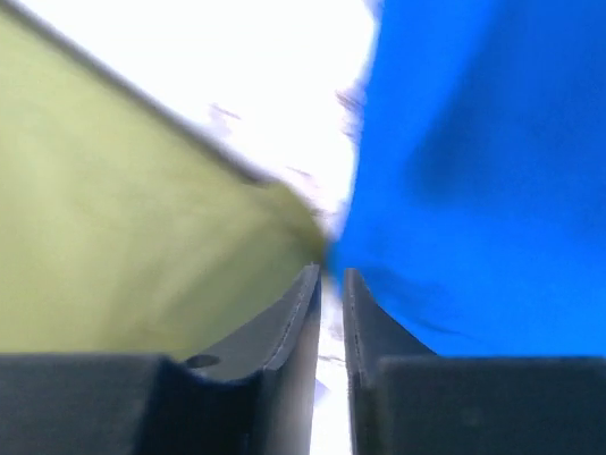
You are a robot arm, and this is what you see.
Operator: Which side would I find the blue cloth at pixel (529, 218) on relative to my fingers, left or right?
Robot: right
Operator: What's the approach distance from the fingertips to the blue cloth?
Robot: 0.022 m
